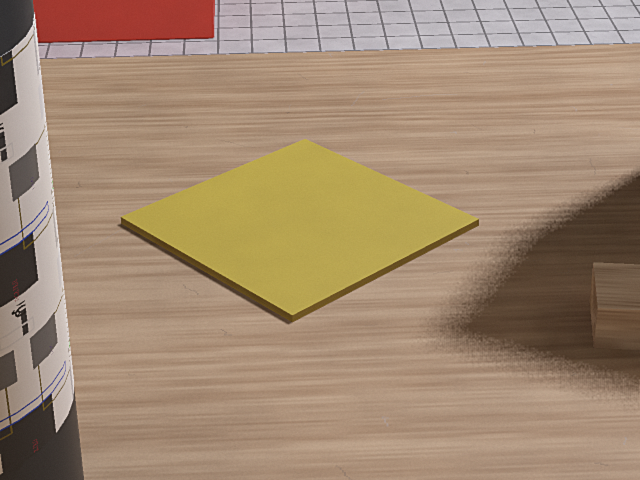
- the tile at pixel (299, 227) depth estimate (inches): 23.4
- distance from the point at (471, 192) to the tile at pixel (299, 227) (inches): 3.1
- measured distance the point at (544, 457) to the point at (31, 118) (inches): 7.8
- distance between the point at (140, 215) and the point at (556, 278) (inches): 6.6
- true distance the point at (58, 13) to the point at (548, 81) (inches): 70.4
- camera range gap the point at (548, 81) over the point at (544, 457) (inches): 9.9
